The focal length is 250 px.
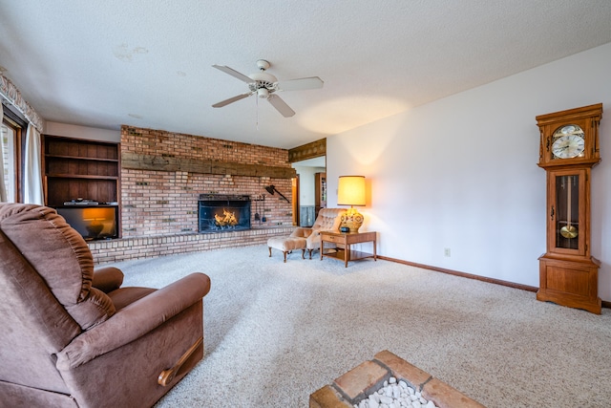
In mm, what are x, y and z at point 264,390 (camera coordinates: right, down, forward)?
(-212, 972, 1314)

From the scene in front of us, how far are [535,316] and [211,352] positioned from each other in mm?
2569

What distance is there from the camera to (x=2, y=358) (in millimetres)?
936

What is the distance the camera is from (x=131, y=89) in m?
3.08

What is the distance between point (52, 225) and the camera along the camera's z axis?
897mm

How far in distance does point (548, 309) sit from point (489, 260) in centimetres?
82

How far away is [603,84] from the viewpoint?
7.63ft

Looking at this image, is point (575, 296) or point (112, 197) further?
point (112, 197)

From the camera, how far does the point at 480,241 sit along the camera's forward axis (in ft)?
10.1

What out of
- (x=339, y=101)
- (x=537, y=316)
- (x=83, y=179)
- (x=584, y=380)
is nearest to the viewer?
(x=584, y=380)

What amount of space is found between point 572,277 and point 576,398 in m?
1.47

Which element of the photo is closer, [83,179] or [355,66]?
[355,66]

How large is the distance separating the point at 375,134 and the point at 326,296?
9.75ft

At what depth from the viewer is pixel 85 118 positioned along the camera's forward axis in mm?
4191

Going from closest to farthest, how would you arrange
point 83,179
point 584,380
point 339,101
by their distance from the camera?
point 584,380, point 339,101, point 83,179

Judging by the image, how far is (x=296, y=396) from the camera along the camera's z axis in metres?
1.27

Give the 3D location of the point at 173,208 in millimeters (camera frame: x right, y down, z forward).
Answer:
(-2630, 95, 5008)

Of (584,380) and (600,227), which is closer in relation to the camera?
(584,380)

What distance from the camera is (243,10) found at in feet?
6.07

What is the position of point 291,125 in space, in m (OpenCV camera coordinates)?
(-0.25, -1.40, 4.51)

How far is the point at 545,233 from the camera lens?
2604 millimetres

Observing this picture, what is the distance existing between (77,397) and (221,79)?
112 inches

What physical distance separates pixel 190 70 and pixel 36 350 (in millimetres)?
2617
